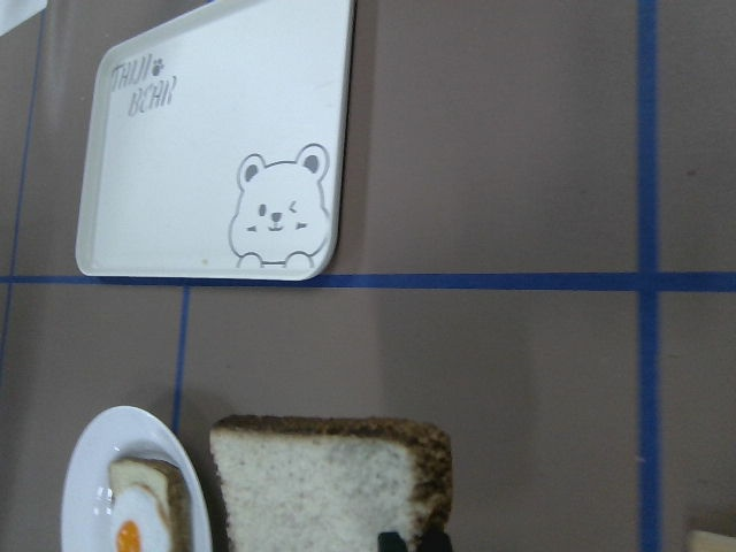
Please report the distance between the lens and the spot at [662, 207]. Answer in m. around 0.285 m
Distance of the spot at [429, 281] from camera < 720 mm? yes
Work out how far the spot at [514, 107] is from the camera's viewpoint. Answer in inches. around 13.5 in
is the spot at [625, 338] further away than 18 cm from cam yes
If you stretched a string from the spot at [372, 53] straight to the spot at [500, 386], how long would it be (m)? around 0.269 m
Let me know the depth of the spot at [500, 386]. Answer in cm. around 32.4 cm
